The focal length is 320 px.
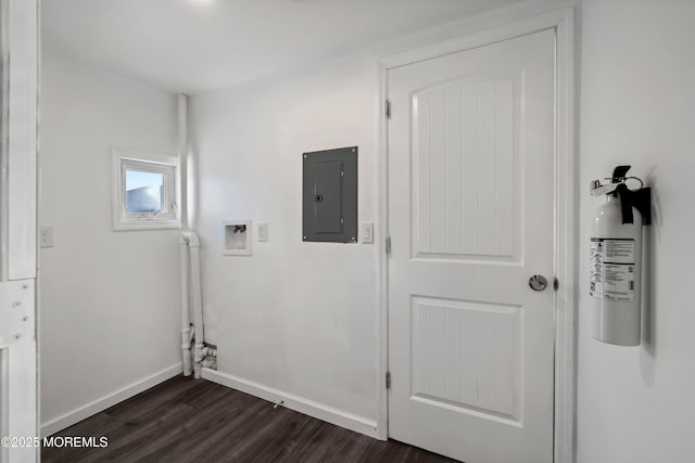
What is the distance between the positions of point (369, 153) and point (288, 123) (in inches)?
26.6

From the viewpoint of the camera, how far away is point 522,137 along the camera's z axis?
1503 millimetres

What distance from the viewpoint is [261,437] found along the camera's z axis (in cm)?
189

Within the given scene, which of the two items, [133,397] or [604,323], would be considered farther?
[133,397]

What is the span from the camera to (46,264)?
1.94 m

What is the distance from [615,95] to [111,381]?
3.17 metres

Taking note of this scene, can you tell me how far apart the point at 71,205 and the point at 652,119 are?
2.83 m

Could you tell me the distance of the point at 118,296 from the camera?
2297mm

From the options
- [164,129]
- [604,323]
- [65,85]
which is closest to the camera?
[604,323]

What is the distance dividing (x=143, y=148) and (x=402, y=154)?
6.52ft

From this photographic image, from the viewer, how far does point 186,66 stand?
215 cm

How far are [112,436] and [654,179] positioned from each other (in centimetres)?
279

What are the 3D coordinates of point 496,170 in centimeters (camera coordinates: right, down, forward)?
(73, -30, 156)

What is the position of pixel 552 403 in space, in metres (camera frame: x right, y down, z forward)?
(0.94, 0.79, 1.46)

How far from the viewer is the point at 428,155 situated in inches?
67.3

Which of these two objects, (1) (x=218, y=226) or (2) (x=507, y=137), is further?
(1) (x=218, y=226)

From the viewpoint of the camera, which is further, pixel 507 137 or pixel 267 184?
pixel 267 184

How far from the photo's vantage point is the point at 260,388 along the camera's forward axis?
7.63ft

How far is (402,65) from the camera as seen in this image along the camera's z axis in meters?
1.77

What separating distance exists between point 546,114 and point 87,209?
9.02 feet

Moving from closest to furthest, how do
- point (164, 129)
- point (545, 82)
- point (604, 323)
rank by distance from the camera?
point (604, 323), point (545, 82), point (164, 129)

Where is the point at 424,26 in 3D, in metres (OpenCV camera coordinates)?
(0.41, -1.09, 1.70)

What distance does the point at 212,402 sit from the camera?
2.26 meters
